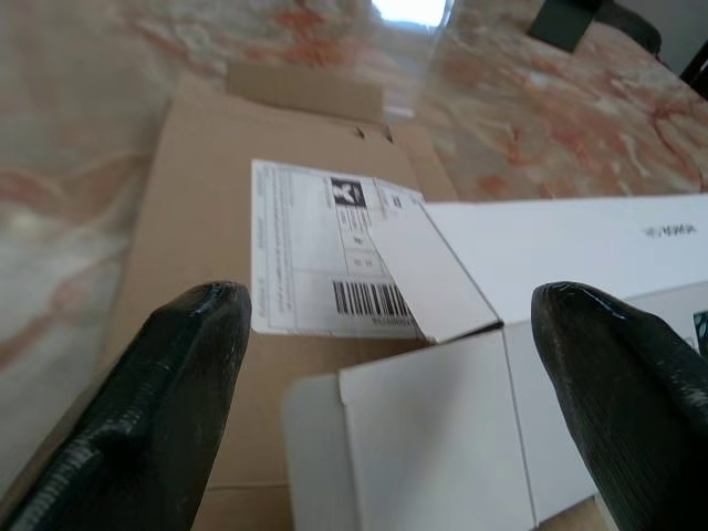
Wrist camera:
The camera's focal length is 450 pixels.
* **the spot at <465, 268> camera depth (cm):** 15.3
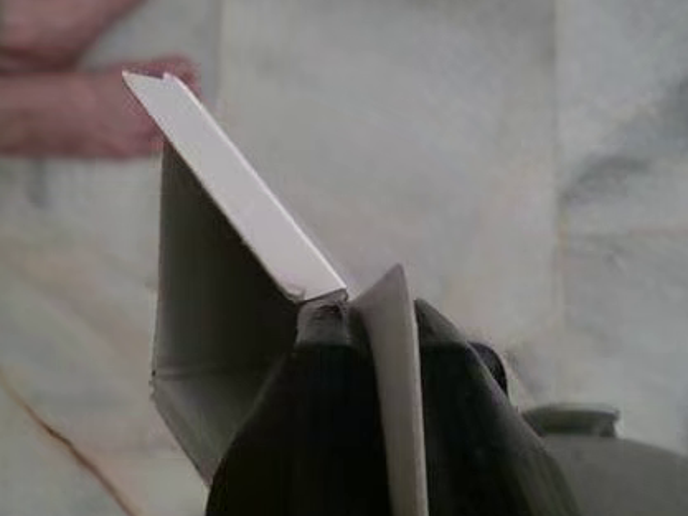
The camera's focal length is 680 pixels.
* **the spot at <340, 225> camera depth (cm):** 67.6
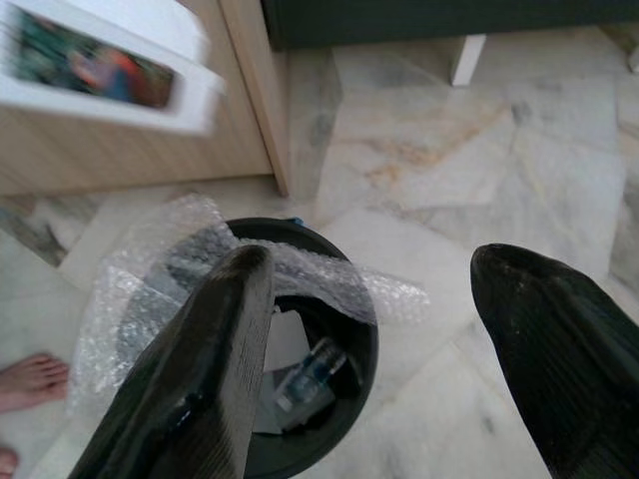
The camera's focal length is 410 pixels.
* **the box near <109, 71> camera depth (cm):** 27.9
